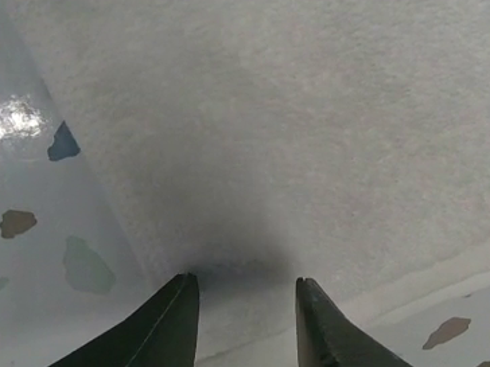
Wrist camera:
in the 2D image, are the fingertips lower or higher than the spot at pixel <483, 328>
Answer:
In the 2D image, the fingertips appear higher than the spot at pixel <483, 328>.
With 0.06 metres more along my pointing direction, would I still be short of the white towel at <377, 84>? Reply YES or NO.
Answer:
NO
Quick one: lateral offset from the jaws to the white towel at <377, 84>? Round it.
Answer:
It's 4 centimetres to the right.
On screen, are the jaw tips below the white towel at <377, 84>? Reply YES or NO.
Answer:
YES.
